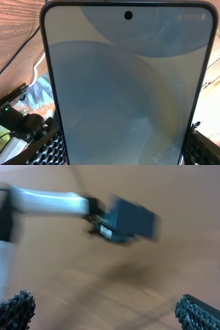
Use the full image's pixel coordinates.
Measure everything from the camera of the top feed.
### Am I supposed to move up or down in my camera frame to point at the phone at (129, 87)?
Up.

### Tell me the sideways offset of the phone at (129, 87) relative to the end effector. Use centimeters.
0.7 centimetres to the right.

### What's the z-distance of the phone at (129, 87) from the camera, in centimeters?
7.6 centimetres.

